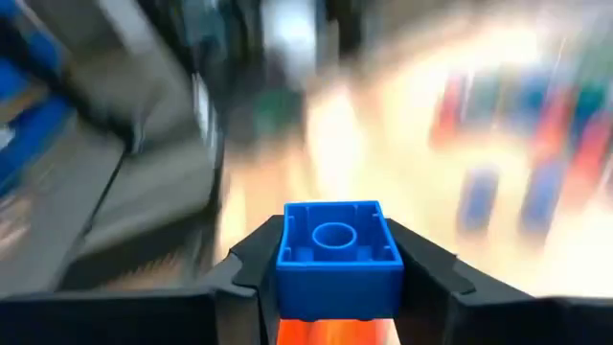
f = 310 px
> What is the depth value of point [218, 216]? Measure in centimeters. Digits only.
54.6
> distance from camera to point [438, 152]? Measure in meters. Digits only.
0.470
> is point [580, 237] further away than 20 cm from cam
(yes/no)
yes
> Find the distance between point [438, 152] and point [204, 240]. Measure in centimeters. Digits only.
39.8
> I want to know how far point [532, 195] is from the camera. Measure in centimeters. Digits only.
36.9
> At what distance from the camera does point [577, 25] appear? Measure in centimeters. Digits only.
57.1
